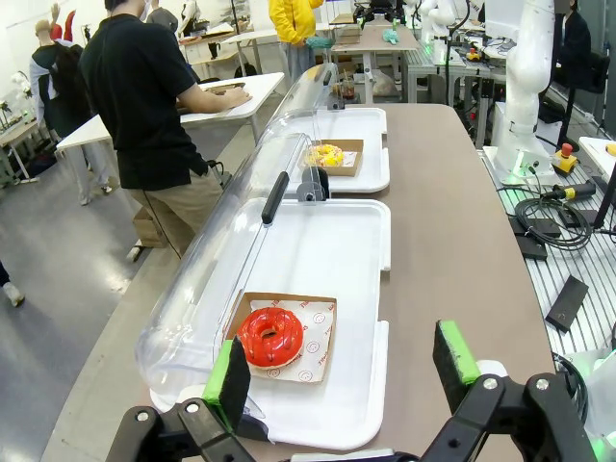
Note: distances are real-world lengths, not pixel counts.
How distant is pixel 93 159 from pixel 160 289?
145.6 cm

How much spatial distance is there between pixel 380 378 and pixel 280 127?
1.592 ft

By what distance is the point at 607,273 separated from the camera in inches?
24.67

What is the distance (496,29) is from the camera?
1.951 metres

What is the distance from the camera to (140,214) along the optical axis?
1963mm

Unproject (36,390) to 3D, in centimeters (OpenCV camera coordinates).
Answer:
(-143.7, 81.7, 131.4)

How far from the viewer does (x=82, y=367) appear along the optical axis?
1.430 m

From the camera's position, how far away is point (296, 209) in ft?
2.251

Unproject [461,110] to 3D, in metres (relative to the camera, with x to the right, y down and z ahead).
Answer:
(1.389, -1.134, 2.801)

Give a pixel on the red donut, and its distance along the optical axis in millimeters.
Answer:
[270,335], 460 millimeters

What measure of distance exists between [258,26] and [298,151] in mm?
3544

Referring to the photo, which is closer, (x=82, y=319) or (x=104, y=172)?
(x=82, y=319)

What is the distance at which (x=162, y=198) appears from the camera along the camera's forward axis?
44.63 inches

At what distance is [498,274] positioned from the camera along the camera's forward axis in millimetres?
518

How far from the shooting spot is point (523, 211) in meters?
0.823

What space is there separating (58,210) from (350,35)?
9.779 ft

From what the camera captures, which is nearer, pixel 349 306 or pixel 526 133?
pixel 349 306

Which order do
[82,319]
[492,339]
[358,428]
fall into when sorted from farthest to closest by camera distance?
[82,319], [492,339], [358,428]
